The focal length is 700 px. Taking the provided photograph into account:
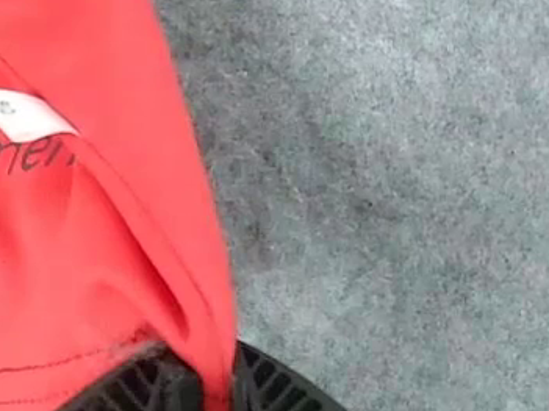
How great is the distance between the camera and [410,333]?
0.32 meters

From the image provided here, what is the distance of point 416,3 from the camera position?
0.32 metres

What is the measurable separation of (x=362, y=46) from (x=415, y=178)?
0.209 ft

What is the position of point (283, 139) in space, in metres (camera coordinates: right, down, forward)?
(0.004, -0.028, 0.304)

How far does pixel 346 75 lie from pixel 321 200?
0.182 ft

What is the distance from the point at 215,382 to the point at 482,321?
233 millimetres

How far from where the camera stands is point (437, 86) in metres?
0.32

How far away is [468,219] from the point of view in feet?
1.08

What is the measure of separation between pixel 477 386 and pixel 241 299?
125mm

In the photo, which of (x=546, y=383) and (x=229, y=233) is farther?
(x=546, y=383)

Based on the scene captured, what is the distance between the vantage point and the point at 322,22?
30.7cm

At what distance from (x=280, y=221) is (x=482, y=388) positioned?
0.426 feet

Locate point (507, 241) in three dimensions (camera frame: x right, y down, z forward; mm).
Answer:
(110, 17, 336)

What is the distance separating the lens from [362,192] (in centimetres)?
31.5

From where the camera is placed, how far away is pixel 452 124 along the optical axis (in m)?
0.33

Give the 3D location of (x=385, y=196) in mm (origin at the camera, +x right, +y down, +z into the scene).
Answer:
(50, -4, 318)

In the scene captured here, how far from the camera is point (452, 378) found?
0.33 m

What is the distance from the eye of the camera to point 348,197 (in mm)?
313

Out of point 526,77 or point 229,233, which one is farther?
point 526,77

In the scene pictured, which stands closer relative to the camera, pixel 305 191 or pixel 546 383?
pixel 305 191

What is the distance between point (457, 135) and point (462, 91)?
20 mm
